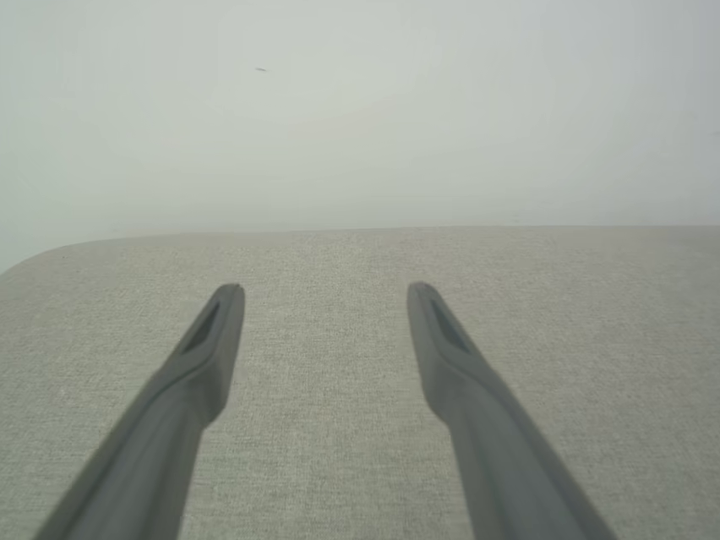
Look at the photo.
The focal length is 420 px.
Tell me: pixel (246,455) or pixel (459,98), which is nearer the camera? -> pixel (246,455)
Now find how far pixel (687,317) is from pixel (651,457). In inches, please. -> 5.7 inches
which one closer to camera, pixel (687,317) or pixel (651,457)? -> pixel (651,457)
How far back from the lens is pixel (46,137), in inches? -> 22.9 inches
